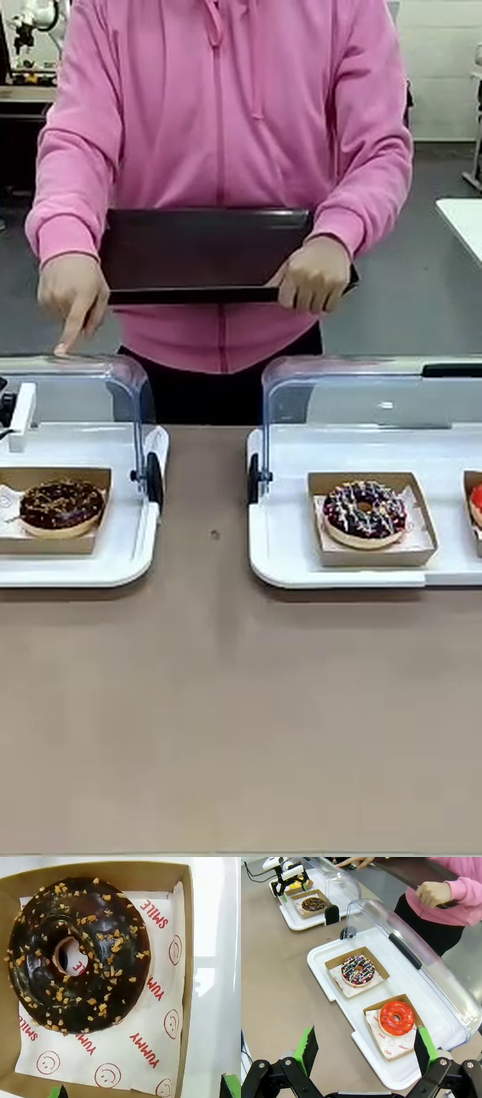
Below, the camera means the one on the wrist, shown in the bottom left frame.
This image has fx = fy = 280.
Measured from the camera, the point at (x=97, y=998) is 14 centimetres away.
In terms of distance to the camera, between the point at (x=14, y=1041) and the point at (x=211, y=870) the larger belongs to the point at (x=14, y=1041).
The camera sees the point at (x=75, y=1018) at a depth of 15 centimetres.
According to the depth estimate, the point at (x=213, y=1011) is 17 centimetres from the camera.
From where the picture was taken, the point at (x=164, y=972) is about 17 centimetres away.
